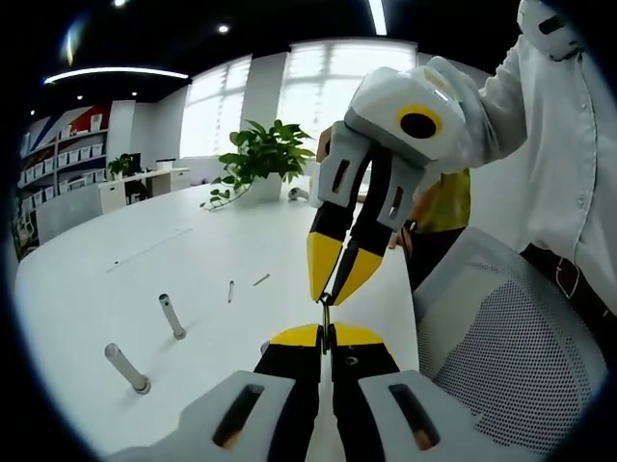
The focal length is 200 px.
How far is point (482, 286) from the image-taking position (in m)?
0.207

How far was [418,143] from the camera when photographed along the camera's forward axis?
0.116 metres

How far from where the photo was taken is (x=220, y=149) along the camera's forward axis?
280.6cm

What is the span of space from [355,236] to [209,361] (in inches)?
8.13

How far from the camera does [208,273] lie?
12.66 inches

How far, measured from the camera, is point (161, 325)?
0.614 feet

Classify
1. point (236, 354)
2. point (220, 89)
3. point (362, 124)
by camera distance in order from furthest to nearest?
point (220, 89) > point (236, 354) > point (362, 124)

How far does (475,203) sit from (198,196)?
2.326 metres

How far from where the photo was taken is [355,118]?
0.119 metres

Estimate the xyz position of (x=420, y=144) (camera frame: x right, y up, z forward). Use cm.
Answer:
(6.5, 6.0, 11.6)

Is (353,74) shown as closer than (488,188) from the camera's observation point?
No

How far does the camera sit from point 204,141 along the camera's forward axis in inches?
112.07

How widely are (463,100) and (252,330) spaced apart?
1.034ft

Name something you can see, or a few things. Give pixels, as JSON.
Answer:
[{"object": "ceiling strip light", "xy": [117, 69]}, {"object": "windows", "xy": [290, 101]}]

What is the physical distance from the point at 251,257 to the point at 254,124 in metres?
0.620

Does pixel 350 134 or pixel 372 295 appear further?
pixel 372 295

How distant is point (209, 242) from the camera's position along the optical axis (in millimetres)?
434

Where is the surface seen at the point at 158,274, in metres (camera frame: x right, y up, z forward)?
(-0.308, -0.076, 0.282)
